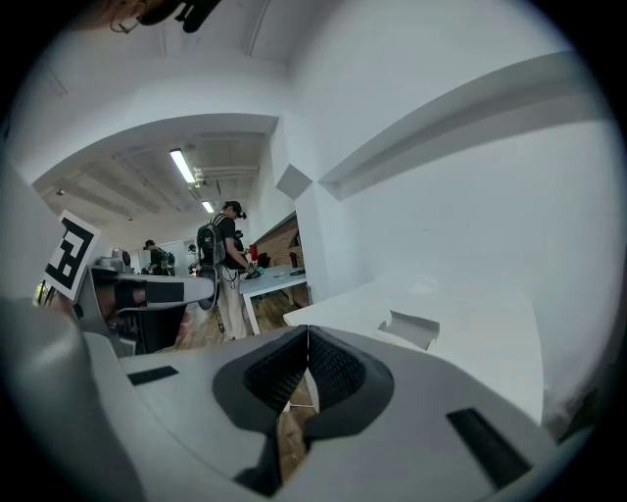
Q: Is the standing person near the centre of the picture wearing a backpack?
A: Yes, a dark backpack
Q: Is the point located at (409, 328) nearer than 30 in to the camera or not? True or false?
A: true
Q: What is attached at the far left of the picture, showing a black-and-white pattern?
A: A square fiducial marker
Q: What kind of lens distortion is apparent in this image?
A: Fisheye distortion with dark corners
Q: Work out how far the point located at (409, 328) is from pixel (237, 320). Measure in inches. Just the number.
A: 70.1
